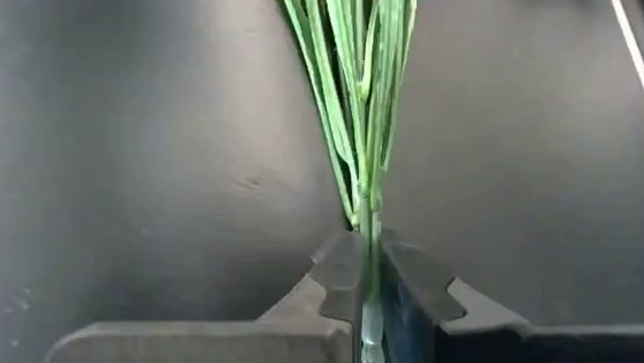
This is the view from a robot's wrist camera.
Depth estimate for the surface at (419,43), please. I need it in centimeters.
From the lens, the surface at (419,43) is about 12.8cm away.
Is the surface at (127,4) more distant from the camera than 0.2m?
No.
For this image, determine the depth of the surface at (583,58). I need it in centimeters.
The distance from the camera to the surface at (583,58) is 13.7cm.
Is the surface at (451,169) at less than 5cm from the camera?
No.
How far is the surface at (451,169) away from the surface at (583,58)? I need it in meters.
From the surface at (451,169) to the surface at (583,58) it is 0.073m.
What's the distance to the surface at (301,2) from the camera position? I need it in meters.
The z-distance from the camera to the surface at (301,2) is 0.120m.
